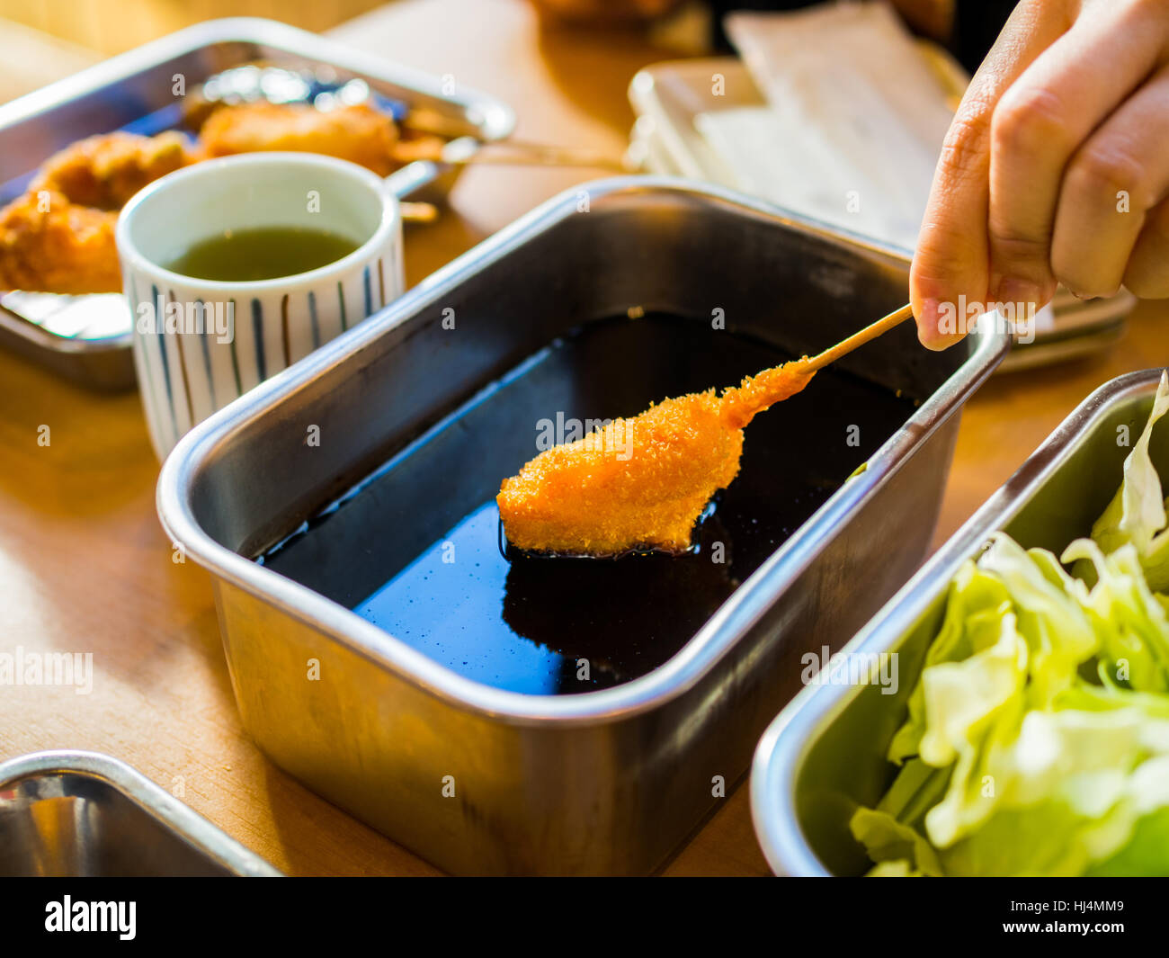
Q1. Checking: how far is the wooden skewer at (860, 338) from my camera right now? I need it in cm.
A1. 39.4

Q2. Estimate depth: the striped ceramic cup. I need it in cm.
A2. 40.0

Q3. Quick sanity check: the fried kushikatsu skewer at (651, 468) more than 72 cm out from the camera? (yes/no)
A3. no

